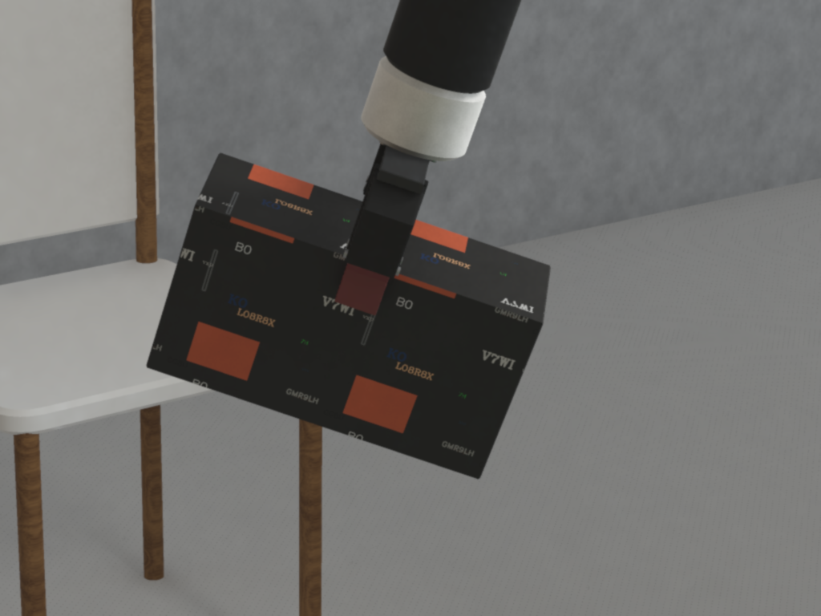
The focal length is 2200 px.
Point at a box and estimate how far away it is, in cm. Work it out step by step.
Pixel: (333, 354)
Edge pixels: (179, 258), (522, 374)
Span in the image = sqrt((522 - 179)^2 + (374 - 258)^2) = 362 px
Physical span ≈ 18.5 cm
Depth = focal length * physical span / span in the image = 2200 * 18.5 / 362 = 112.4 cm
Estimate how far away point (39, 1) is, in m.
2.705
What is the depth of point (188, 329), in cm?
113.6
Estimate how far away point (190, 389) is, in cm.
250.5
